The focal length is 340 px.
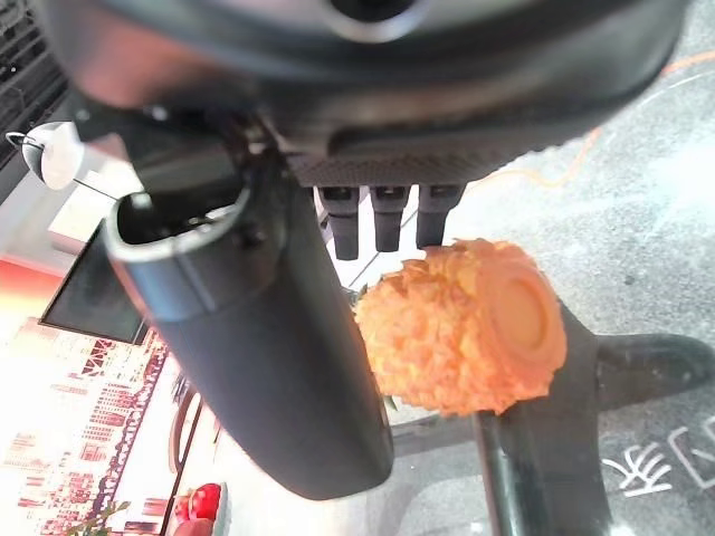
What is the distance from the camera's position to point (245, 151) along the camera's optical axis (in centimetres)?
5.3

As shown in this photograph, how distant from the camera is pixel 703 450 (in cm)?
13.5

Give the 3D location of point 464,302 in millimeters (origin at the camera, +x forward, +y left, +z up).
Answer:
(116, -38, -9)

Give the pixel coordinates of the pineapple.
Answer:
(464, 326)

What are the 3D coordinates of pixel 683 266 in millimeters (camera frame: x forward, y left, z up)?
(175, -172, 5)

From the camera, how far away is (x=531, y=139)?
0.06 m

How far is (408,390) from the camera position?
0.12 metres

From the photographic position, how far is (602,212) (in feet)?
0.75

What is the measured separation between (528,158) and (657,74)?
0.894 feet

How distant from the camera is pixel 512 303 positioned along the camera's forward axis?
0.390 feet

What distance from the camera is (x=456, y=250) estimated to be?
0.13 metres

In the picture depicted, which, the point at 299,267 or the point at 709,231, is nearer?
the point at 299,267

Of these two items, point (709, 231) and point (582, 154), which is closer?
point (709, 231)

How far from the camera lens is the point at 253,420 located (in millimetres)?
71

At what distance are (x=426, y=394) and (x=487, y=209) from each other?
257mm

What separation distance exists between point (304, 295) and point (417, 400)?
0.260ft

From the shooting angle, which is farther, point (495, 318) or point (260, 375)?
point (495, 318)

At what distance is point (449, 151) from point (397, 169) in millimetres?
11
